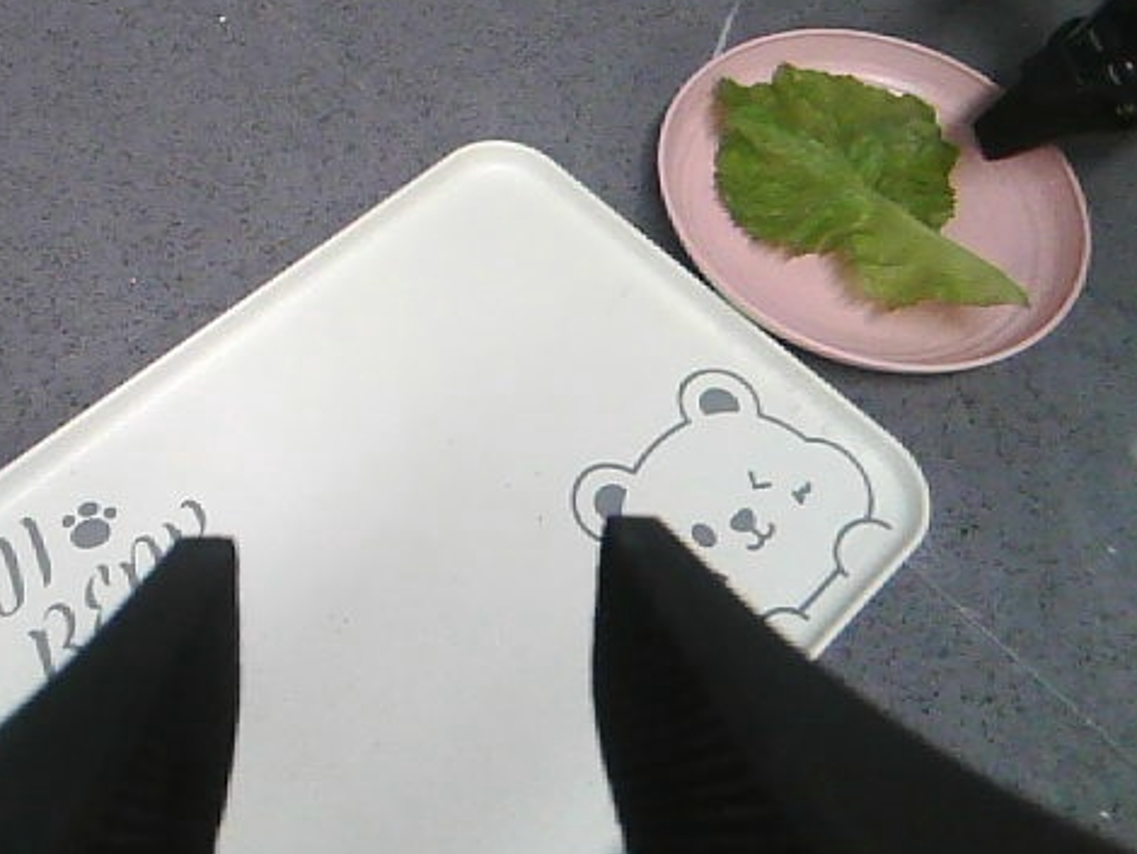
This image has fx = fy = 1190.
Edge to edge, how wide is the pink plate?
a. 198mm
b. 117mm
c. 70mm
d. 41mm
a
Tell me the distance from the viewpoint to the pink plate.
a. 573mm
b. 808mm
a
From this vantage point, how far off is the tray at (414, 427)?
a. 504mm
b. 256mm
a
